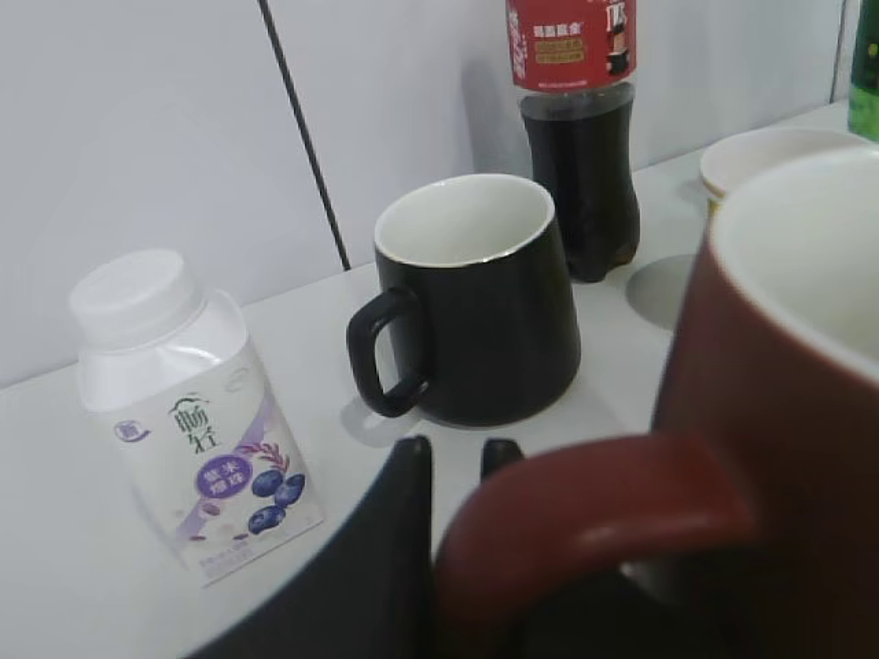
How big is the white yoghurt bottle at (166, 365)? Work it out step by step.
Real size ~ 12.5 cm
Opposite edges: (109, 263), (270, 549)
Size in pixels = sqrt((270 - 109)**2 + (549 - 263)**2) = 328 px
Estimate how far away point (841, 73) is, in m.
0.521
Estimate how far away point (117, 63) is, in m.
0.348
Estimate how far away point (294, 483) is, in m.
0.262
